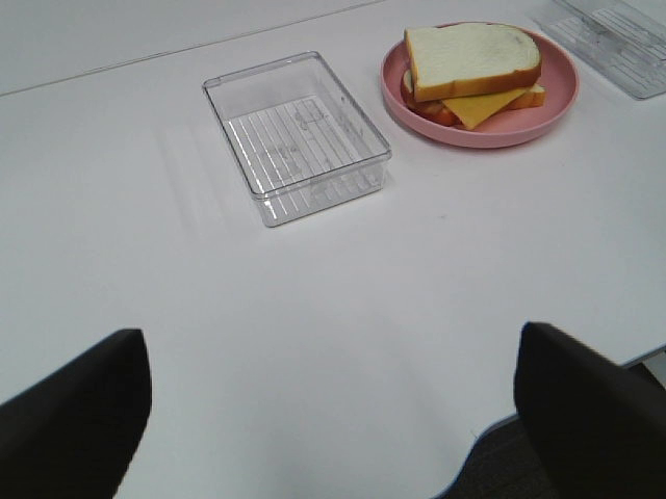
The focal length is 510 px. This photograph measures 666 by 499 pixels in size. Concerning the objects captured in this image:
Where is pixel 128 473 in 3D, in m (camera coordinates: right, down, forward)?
(-0.133, 0.162, 0.340)

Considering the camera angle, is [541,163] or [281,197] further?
[541,163]

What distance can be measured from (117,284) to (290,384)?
17.9 cm

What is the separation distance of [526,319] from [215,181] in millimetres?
314

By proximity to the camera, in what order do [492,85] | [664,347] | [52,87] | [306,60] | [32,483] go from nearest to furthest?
[32,483]
[664,347]
[492,85]
[306,60]
[52,87]

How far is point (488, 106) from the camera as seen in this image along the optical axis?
53.3 cm

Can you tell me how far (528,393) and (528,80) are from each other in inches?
19.34

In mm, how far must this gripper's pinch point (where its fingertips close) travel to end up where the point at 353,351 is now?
275

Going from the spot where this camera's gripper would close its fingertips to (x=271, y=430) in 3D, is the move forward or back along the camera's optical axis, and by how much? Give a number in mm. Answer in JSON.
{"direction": "forward", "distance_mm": 233}

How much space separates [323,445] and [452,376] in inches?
4.08

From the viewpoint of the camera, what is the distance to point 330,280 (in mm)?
432

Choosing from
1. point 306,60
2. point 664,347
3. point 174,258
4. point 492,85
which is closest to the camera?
point 664,347

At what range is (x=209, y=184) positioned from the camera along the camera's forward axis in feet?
1.684

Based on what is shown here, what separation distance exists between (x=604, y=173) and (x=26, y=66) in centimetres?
69.6

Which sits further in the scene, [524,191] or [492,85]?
[492,85]

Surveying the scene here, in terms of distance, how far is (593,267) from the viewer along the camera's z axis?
0.427 meters

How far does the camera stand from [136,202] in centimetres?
50.2

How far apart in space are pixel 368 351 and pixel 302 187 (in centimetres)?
15.2

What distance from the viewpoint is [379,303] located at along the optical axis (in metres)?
0.415

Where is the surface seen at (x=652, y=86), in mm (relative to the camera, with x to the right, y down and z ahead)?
(358, -156, 576)

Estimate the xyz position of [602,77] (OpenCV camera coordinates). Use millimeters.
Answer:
(312, -172, 597)

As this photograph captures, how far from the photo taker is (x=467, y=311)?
1.332 feet

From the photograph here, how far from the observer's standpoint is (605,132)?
53.6 cm

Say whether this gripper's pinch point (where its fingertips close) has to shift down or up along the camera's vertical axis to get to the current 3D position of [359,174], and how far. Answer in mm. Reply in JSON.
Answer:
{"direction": "up", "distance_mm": 80}

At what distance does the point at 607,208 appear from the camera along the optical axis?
1.537 feet

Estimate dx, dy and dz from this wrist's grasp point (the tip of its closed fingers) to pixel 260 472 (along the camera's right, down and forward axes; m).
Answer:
(-0.046, 0.128, 0.215)
